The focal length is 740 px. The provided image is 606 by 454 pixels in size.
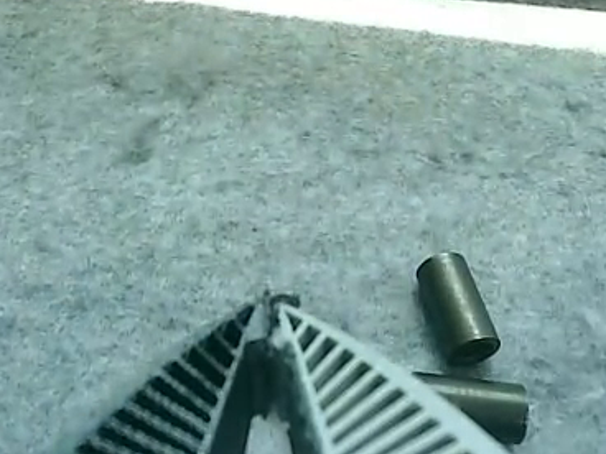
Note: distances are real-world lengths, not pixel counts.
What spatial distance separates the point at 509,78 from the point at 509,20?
4.6 cm

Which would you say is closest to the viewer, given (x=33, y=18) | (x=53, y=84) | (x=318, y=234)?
(x=318, y=234)

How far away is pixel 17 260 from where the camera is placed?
0.853 ft

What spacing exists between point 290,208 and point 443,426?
18.8 cm

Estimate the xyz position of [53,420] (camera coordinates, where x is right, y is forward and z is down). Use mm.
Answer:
(-74, 225, 57)

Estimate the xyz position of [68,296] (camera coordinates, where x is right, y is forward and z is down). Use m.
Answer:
(-0.079, 0.252, 0.023)

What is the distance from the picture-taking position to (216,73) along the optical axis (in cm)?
32.8

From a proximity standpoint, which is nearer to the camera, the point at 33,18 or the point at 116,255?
the point at 116,255

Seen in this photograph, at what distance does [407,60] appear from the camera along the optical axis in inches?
13.44

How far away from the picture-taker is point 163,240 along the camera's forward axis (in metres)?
0.268

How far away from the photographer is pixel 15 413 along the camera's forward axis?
0.742 ft

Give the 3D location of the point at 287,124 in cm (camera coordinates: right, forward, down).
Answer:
(-0.7, 31.0, -4.3)

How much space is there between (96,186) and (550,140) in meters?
0.187

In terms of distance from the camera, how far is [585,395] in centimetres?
23.9

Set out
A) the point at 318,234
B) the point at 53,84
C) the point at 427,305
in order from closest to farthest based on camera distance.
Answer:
the point at 427,305
the point at 318,234
the point at 53,84

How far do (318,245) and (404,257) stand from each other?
0.031 meters

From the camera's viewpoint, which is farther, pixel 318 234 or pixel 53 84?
pixel 53 84

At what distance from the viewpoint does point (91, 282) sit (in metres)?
0.256

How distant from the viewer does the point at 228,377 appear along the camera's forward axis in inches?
4.46

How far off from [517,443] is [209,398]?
0.142m

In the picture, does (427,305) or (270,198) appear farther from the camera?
(270,198)

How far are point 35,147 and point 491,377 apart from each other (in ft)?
0.632

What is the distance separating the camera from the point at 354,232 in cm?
27.5
